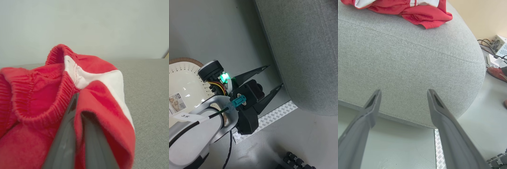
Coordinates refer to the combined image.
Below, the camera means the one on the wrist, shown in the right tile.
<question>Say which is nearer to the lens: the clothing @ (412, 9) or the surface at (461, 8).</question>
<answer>The clothing @ (412, 9).</answer>
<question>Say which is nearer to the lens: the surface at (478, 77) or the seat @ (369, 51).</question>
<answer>The seat @ (369, 51).</answer>
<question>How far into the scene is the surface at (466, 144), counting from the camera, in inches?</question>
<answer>2.6 in.</answer>
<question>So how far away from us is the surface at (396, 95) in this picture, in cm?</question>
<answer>26.1 cm.</answer>
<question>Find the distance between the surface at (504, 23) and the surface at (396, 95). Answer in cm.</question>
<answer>153.3 cm.</answer>
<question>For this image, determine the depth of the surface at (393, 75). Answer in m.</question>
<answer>0.237 m.</answer>
